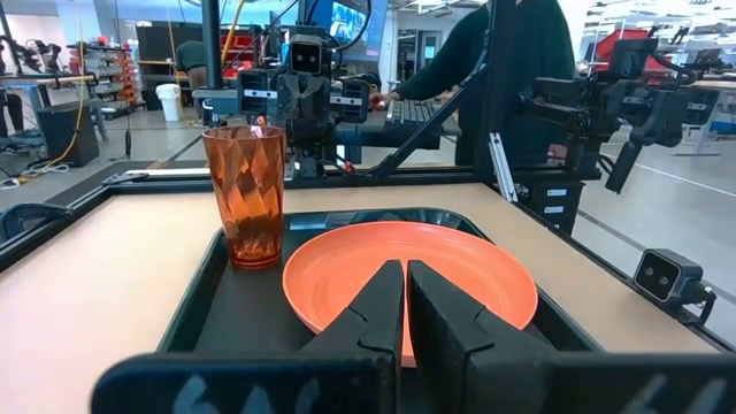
Give the position of the cup in the camera frame (x right, y up, z forward), in millimetres. -> (-130, 62, 381)
